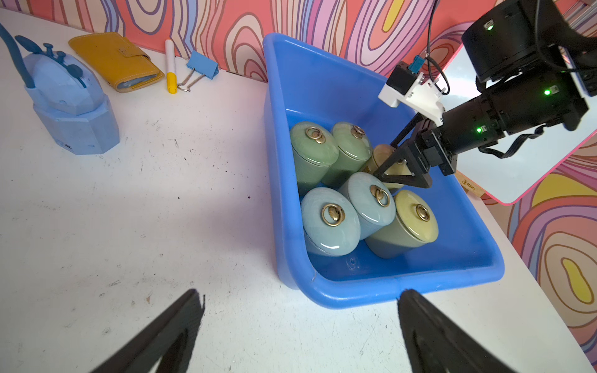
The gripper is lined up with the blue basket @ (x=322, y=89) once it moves 5 cm right and 5 cm up.
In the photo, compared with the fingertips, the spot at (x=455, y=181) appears higher.
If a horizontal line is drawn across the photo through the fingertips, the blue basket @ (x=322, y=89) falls above it.
